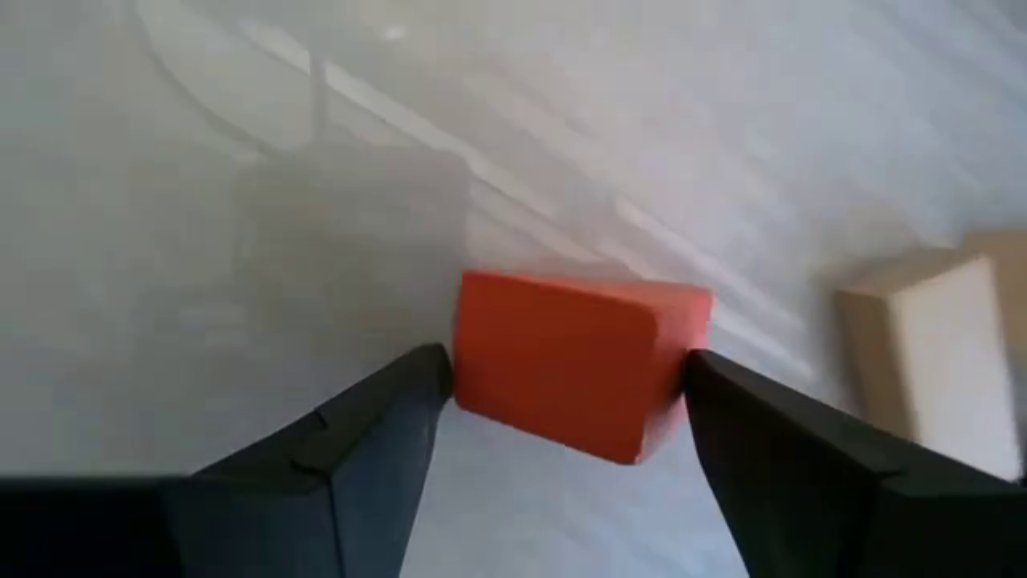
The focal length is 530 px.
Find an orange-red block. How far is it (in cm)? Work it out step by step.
Position in the image: (572, 382)
Edge pixels: (453, 360), (680, 376)
Apparent size = sqrt((680 - 453)^2 + (376 - 360)^2) = 228 px
Actual size ≈ 4.5 cm
Depth = focal length * actual size / apparent size = 530 * 4.5 / 228 = 10.5 cm
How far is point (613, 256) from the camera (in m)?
0.122
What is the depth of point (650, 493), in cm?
13.3
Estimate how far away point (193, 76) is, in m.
0.098
